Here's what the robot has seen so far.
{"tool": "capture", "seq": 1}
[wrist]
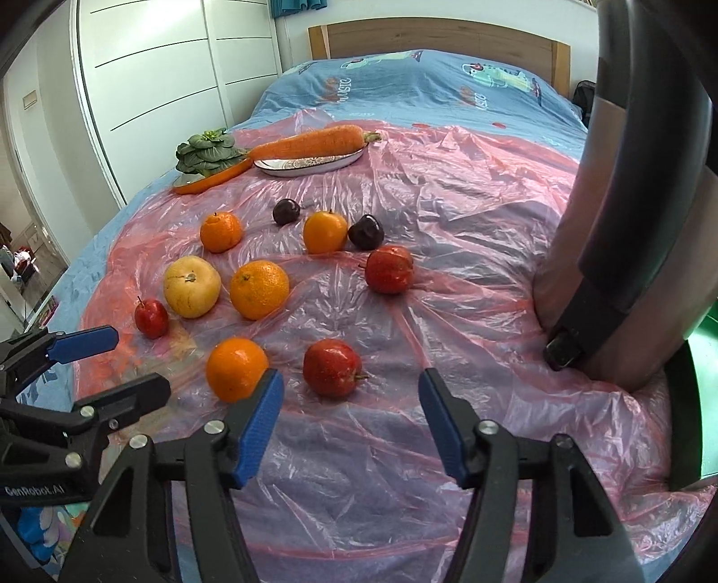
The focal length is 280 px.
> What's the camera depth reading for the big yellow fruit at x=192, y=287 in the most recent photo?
It's roughly 0.190 m from the lens.
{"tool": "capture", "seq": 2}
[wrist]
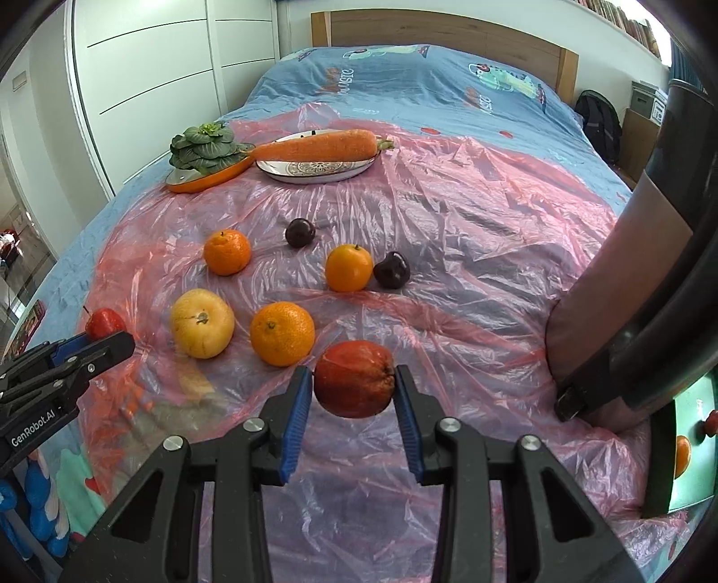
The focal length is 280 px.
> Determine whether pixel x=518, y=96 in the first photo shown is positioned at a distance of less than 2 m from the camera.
yep
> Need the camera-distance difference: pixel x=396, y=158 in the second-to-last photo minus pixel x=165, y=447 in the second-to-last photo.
My estimate is 0.275 m.
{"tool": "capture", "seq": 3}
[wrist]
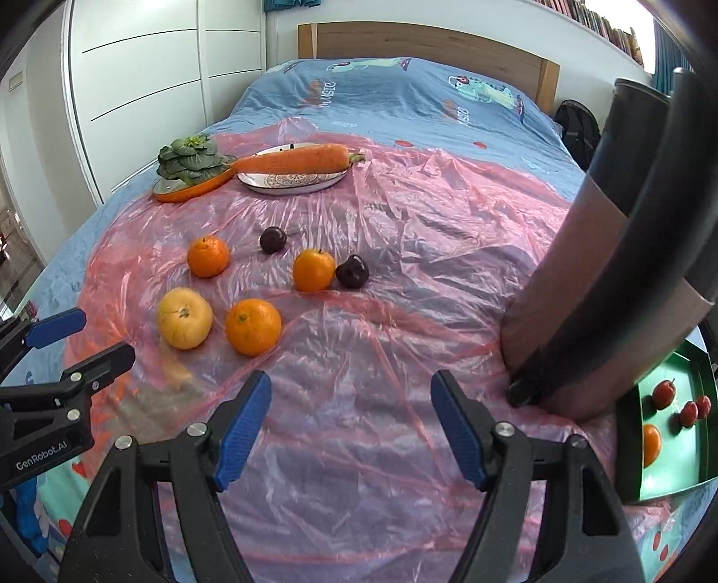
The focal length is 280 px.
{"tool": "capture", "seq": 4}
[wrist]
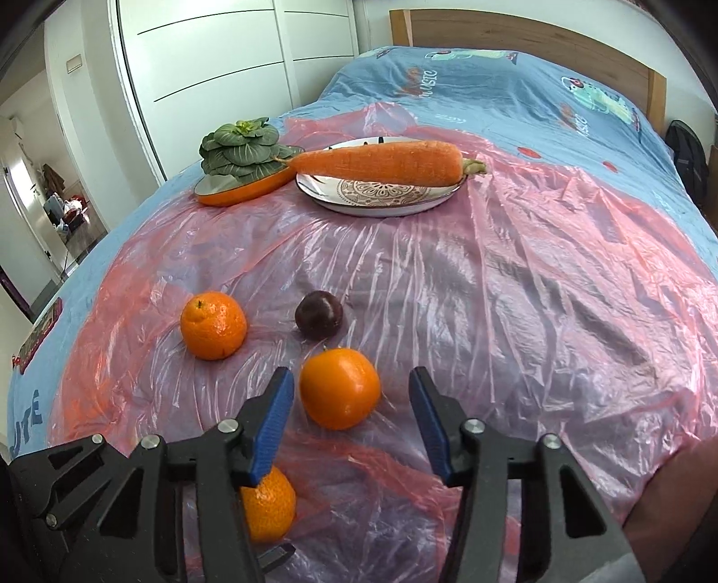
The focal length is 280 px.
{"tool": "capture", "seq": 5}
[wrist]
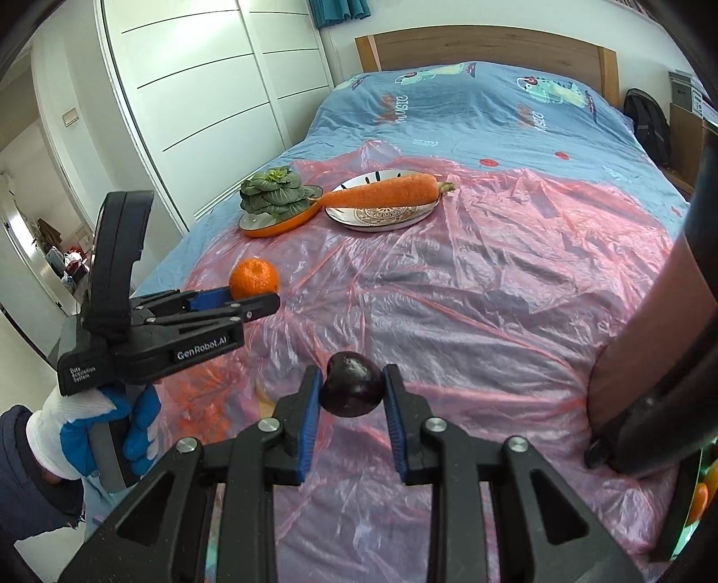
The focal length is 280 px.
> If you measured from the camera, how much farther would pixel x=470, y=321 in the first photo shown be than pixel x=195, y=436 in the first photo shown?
Around 0.098 m, I think.
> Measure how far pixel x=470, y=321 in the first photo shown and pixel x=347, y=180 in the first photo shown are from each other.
Close to 0.225 m.
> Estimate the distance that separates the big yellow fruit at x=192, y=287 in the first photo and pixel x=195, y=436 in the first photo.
0.155 m or so.
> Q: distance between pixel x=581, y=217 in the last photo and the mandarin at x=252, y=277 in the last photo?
The distance is about 0.440 m.
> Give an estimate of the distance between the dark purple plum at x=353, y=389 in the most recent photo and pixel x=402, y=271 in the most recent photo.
Best guess: 0.211 m.
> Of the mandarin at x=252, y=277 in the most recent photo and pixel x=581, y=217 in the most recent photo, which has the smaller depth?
The mandarin at x=252, y=277 in the most recent photo.
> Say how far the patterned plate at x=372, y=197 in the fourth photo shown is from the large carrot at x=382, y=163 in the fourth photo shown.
Straight line: 0.037 m.
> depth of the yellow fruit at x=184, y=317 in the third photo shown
Approximately 0.194 m.
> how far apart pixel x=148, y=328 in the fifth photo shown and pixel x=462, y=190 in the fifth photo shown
I get 0.442 m.
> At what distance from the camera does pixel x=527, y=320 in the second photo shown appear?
I'd estimate 0.193 m.
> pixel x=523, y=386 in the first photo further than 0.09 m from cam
yep
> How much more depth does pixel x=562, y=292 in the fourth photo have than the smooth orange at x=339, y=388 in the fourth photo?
0.025 m more distance.
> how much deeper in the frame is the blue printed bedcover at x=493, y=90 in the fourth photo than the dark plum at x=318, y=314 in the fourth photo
About 0.418 m.
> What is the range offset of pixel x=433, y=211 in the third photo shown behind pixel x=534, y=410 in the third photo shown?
0.152 m farther.
